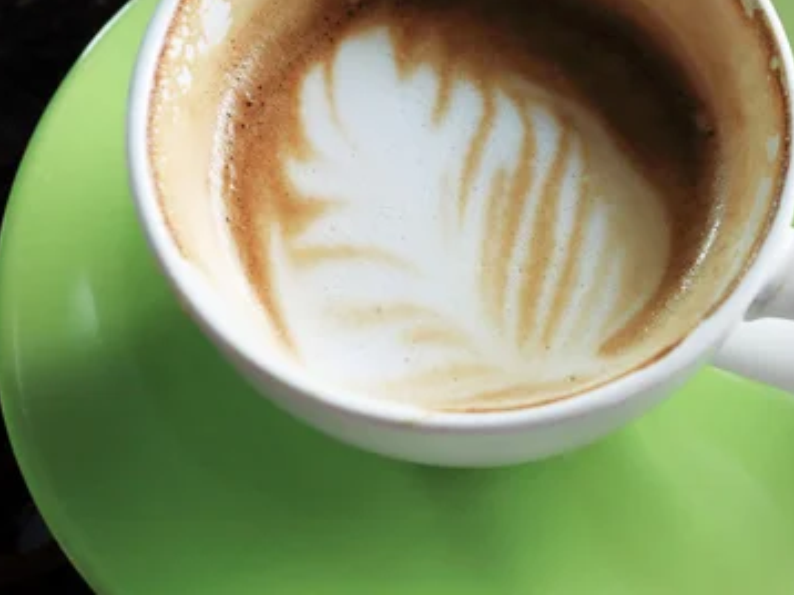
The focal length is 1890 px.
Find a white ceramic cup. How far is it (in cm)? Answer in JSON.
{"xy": [768, 285], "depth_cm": 25.5}
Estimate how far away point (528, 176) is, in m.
0.30
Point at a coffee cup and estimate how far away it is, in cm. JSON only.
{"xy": [495, 158], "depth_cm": 29.6}
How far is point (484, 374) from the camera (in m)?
0.28
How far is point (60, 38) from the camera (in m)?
0.34
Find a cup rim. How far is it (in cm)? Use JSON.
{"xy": [393, 409], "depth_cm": 24.1}
